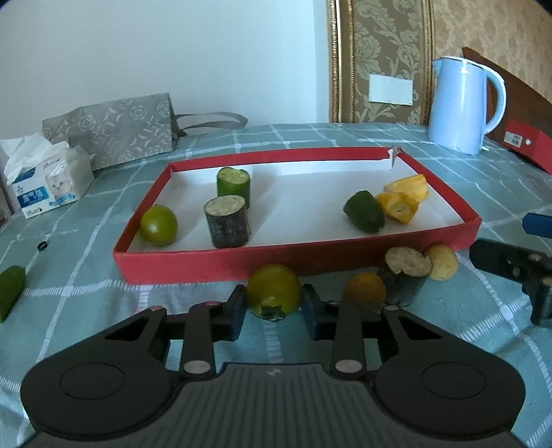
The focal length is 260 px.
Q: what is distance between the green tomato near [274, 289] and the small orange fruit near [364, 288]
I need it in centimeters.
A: 5.8 centimeters
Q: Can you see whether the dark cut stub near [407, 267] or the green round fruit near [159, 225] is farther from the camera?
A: The green round fruit
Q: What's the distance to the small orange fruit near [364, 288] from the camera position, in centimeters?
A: 15.0 centimeters
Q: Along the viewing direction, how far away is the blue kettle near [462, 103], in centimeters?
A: 42.7 centimeters
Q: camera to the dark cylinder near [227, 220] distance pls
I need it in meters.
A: 0.196 meters
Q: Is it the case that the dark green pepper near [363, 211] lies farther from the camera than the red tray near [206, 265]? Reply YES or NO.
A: YES
